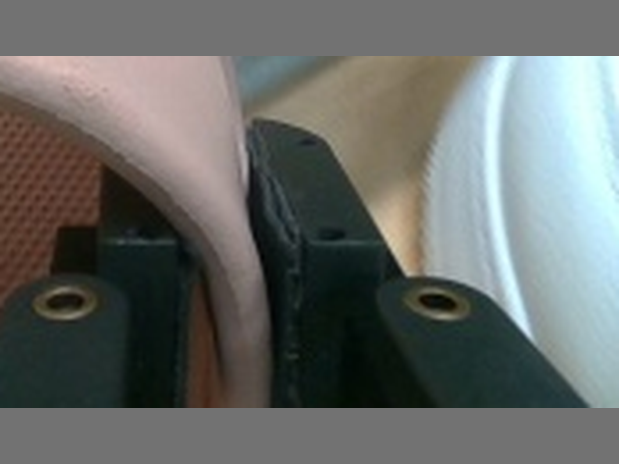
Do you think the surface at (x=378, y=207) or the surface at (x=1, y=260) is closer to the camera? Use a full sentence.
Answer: In the comparison between the surface at (x=378, y=207) and the surface at (x=1, y=260), the closer to the camera is the surface at (x=1, y=260).
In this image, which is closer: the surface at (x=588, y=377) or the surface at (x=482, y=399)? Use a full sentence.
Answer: In the comparison between the surface at (x=588, y=377) and the surface at (x=482, y=399), the closer to the camera is the surface at (x=482, y=399).
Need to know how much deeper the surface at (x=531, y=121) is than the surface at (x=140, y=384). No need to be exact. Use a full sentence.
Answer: The offset in depth of the surface at (x=531, y=121) relative to the surface at (x=140, y=384) is 102 millimeters.
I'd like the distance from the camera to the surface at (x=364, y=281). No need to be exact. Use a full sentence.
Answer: From the viewpoint of this photo, the surface at (x=364, y=281) is 82 millimeters away.
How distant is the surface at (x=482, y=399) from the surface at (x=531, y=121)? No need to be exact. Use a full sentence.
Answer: The distance separating the surface at (x=531, y=121) and the surface at (x=482, y=399) is roughly 127 millimeters.
